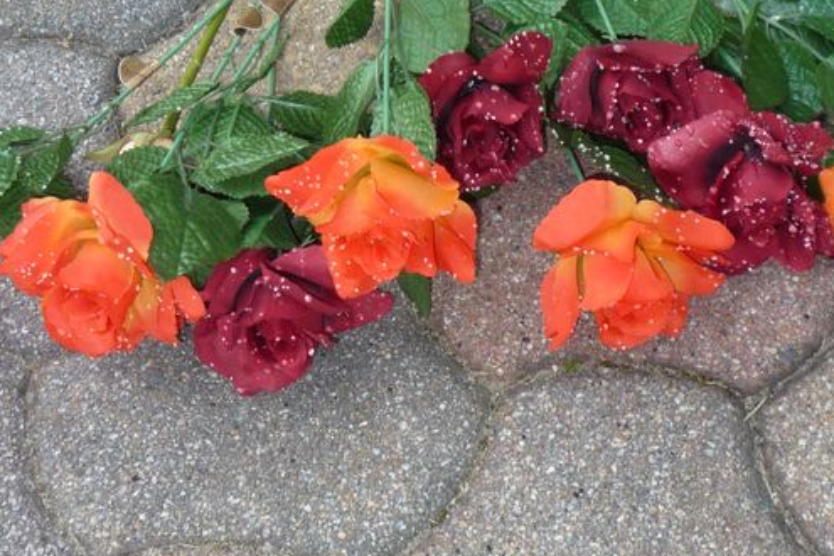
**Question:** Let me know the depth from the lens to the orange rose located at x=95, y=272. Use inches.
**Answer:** Approximately 25.2 in.

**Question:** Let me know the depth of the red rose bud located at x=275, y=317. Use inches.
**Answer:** Approximately 26.3 in.

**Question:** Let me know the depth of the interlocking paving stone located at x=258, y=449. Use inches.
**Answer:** Approximately 30.1 in.

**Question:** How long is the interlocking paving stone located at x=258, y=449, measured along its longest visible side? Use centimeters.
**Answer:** I make the interlocking paving stone located at x=258, y=449 about 19.0 cm.

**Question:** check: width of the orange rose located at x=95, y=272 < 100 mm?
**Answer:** Yes.

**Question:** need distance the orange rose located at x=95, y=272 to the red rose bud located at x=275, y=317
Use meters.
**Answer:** It comes to 0.072 m.

